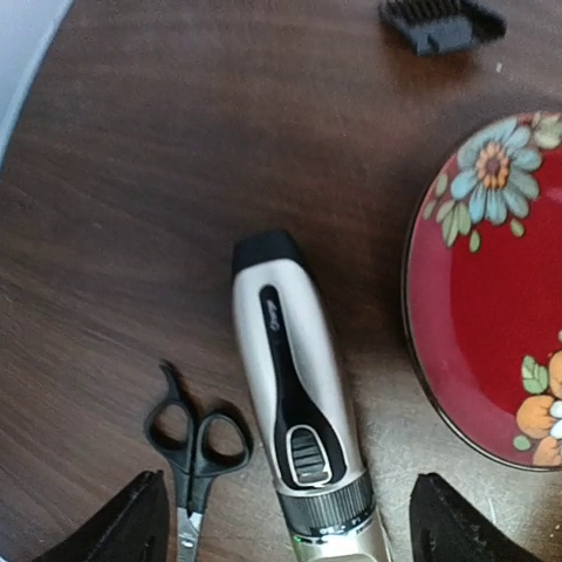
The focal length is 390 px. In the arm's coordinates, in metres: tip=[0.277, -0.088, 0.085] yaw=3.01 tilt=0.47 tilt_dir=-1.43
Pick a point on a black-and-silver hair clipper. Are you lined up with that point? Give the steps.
Black-and-silver hair clipper: pixel (305, 412)
Going straight down, the gripper lands at: (304, 447)
Error right in the picture: about 0.000 m
Error up in the picture: about 0.013 m
Picture right, in the arm's axes = (cos(yaw), sin(yaw)) = (cos(3.01), sin(3.01)) = (-0.991, 0.131)
Picture up, in the arm's axes = (-sin(yaw), cos(yaw)) = (-0.131, -0.991)
Move = error right * picture right + error up * picture up = 0.000 * (-0.991, 0.131) + 0.013 * (-0.131, -0.991) = (-0.002, -0.013) m
Goal = tip + move = (0.277, -0.088) + (-0.002, -0.013) = (0.275, -0.101) m
Distance to move = sqrt((-0.002)^2 + (-0.013)^2) = 0.013 m
Lined up (within 0.02 m)? 0.013 < 0.02, so yes
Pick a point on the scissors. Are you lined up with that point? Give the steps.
Scissors: pixel (196, 463)
Going straight down, the gripper lands at: (304, 447)
Error right in the picture: about -0.056 m
Error up in the picture: about -0.027 m
Picture right, in the arm's axes = (cos(yaw), sin(yaw)) = (cos(3.01), sin(3.01)) = (-0.991, 0.131)
Picture up, in the arm's axes = (-sin(yaw), cos(yaw)) = (-0.131, -0.991)
Move = error right * picture right + error up * picture up = -0.056 * (-0.991, 0.131) + (-0.027) * (-0.131, -0.991) = (0.059, 0.019) m
Goal = tip + move = (0.277, -0.088) + (0.059, 0.019) = (0.336, -0.069) m
Distance to move = sqrt(0.059^2 + 0.019^2) = 0.062 m
Lined up (within 0.02 m)? 0.062 >= 0.02, so no
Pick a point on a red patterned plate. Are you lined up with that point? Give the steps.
Red patterned plate: pixel (528, 264)
Going straight down, the gripper lands at: (304, 447)
Error right in the picture: about 0.096 m
Error up in the picture: about 0.068 m
Picture right, in the arm's axes = (cos(yaw), sin(yaw)) = (cos(3.01), sin(3.01)) = (-0.991, 0.131)
Picture up, in the arm's axes = (-sin(yaw), cos(yaw)) = (-0.131, -0.991)
Move = error right * picture right + error up * picture up = 0.096 * (-0.991, 0.131) + 0.068 * (-0.131, -0.991) = (-0.104, -0.055) m
Goal = tip + move = (0.277, -0.088) + (-0.104, -0.055) = (0.173, -0.143) m
Distance to move = sqrt((-0.104)^2 + (-0.055)^2) = 0.118 m
Lined up (within 0.02 m)? 0.118 >= 0.02, so no
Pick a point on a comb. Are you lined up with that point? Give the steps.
Comb: pixel (437, 26)
Going straight down, the gripper lands at: (304, 447)
Error right in the picture: about 0.063 m
Error up in the picture: about 0.182 m
Picture right, in the arm's axes = (cos(yaw), sin(yaw)) = (cos(3.01), sin(3.01)) = (-0.991, 0.131)
Picture up, in the arm's axes = (-sin(yaw), cos(yaw)) = (-0.131, -0.991)
Move = error right * picture right + error up * picture up = 0.063 * (-0.991, 0.131) + 0.182 * (-0.131, -0.991) = (-0.086, -0.172) m
Goal = tip + move = (0.277, -0.088) + (-0.086, -0.172) = (0.191, -0.260) m
Distance to move = sqrt((-0.086)^2 + (-0.172)^2) = 0.192 m
Lined up (within 0.02 m)? 0.192 >= 0.02, so no
